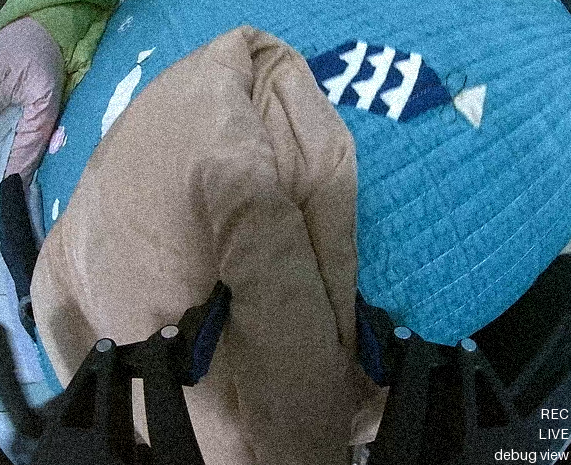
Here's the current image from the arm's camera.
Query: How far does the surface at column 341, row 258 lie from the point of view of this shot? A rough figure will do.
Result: Approximately 11 cm
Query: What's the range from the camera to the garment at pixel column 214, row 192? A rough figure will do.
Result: Approximately 11 cm
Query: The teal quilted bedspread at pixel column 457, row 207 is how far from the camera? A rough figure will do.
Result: Approximately 11 cm
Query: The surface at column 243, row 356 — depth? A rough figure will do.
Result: Approximately 10 cm
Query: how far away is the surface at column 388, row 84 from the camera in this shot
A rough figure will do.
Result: Approximately 12 cm
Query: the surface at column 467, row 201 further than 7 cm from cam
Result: Yes
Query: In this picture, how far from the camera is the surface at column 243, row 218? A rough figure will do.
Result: Approximately 11 cm
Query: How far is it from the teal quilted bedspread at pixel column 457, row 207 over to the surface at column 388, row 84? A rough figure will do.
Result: Approximately 9 cm
